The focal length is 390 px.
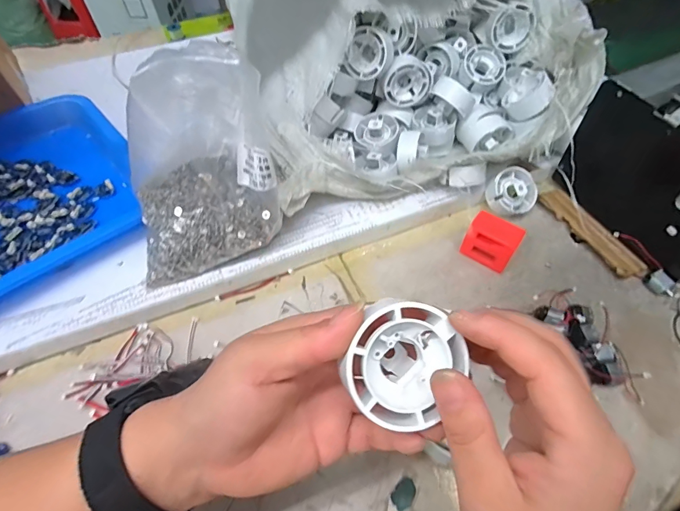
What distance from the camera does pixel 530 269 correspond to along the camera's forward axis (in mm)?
439

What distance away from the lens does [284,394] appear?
170 millimetres

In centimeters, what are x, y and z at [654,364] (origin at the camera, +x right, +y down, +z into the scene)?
(29.3, 10.1, 36.6)

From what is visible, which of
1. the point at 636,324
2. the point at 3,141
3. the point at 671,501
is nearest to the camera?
the point at 671,501

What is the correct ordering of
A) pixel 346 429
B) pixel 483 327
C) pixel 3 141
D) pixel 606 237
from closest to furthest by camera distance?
pixel 483 327, pixel 346 429, pixel 606 237, pixel 3 141

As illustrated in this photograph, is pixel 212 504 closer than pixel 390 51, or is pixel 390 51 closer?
pixel 212 504

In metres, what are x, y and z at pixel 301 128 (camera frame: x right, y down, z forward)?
(-0.043, -0.144, 0.445)

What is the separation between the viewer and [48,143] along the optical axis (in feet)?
1.93

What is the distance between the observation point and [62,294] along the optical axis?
0.42 m

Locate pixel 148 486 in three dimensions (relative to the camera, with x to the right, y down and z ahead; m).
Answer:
(-0.087, 0.105, 0.178)

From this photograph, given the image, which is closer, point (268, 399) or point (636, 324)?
point (268, 399)

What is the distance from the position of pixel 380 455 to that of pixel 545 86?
0.43 metres

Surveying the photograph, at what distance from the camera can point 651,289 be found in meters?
0.41

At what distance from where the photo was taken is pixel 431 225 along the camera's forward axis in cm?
48.3

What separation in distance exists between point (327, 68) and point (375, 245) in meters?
0.20

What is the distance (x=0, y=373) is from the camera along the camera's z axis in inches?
15.28

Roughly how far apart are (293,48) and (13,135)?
442mm

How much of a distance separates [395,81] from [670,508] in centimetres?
47.5

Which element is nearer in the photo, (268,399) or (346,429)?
(268,399)

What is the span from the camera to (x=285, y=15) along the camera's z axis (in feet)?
1.49

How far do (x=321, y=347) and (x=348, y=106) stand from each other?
41.3 centimetres

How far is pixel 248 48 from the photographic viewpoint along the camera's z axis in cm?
50.5

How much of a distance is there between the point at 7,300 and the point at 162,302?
0.535 feet
